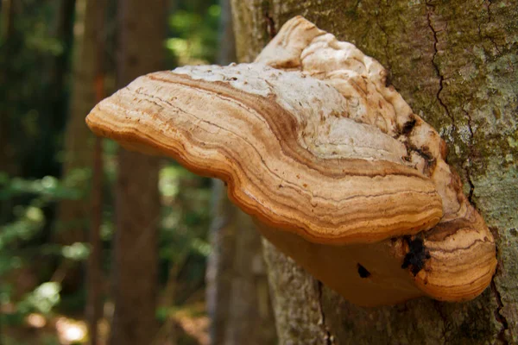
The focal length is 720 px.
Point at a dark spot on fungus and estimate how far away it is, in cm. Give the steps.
Position in the image: (415, 254)
Endpoints: (414, 276), (416, 237)
Size in pixels = sqrt((416 - 414)^2 + (276 - 237)^2) = 39 px
Physical size: about 2.2 cm
Depth = focal length * physical size / size in pixels = 720 * 2.2 / 39 = 40.6 cm
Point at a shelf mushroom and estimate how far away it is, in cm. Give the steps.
Position in the image: (318, 165)
Endpoints: (159, 72), (494, 268)
Size in pixels = sqrt((494 - 159)^2 + (268 - 72)^2) = 388 px
Physical size: about 22.6 cm
Depth = focal length * physical size / size in pixels = 720 * 22.6 / 388 = 41.9 cm
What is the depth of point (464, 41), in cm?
45.0
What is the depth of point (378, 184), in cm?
40.4
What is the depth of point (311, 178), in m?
0.400
